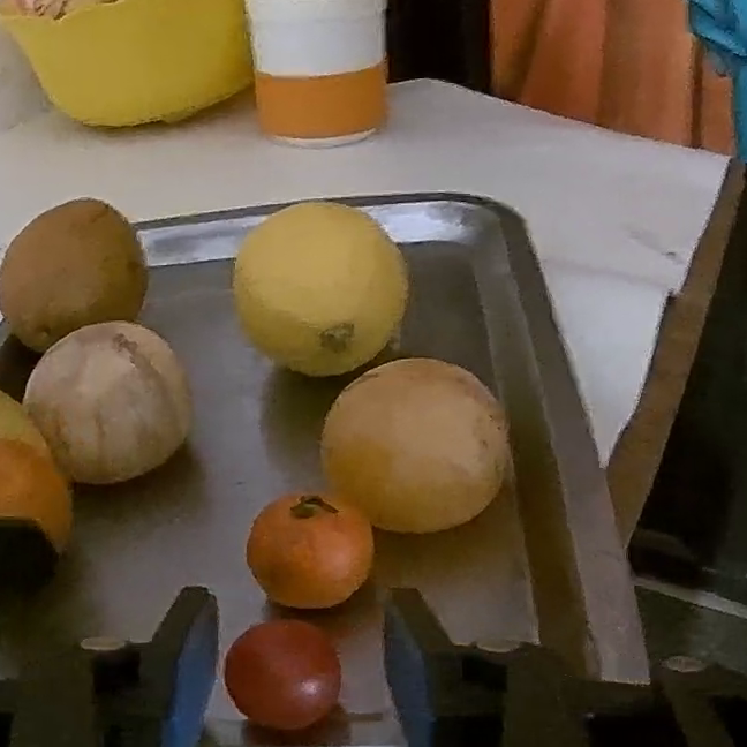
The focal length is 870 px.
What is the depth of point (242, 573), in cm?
22.1
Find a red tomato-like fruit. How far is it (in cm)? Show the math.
Pixel: (280, 666)
Edge pixels: (282, 620), (282, 731)
Size in the image = 731 - 620 = 111 px
Physical size ≈ 2.3 cm
Depth = focal length × physical size / size in the image = 870 × 2.3 / 111 = 18.0 cm
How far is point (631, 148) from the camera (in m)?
0.473
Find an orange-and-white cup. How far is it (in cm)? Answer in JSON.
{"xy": [319, 37], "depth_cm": 46.0}
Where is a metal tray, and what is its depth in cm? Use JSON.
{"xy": [536, 567], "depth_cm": 20.3}
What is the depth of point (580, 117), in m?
0.764
